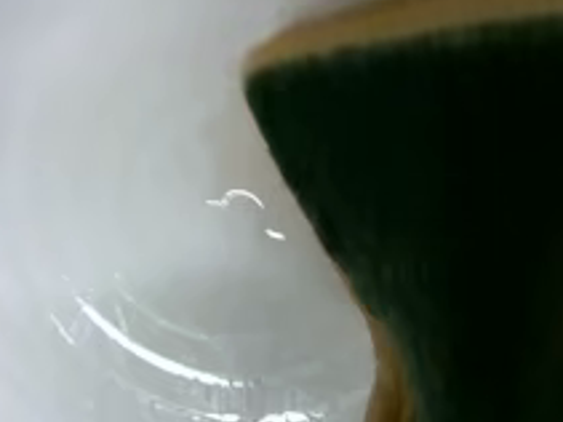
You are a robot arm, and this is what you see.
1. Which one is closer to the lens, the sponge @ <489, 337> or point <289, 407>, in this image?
The sponge @ <489, 337>.
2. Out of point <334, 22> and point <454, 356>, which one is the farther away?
Point <334, 22>.
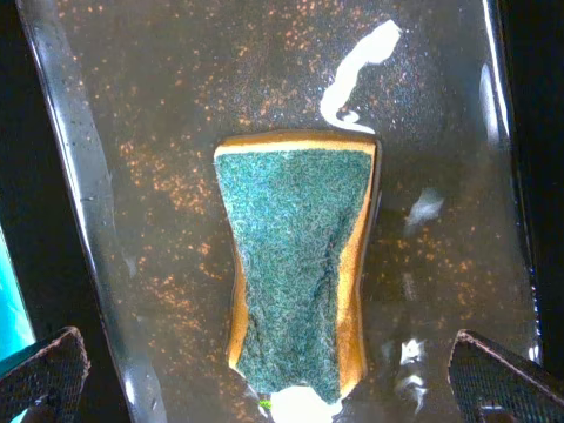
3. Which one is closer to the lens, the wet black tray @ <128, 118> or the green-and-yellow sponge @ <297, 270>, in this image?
The green-and-yellow sponge.
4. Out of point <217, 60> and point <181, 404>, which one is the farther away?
Point <181, 404>.
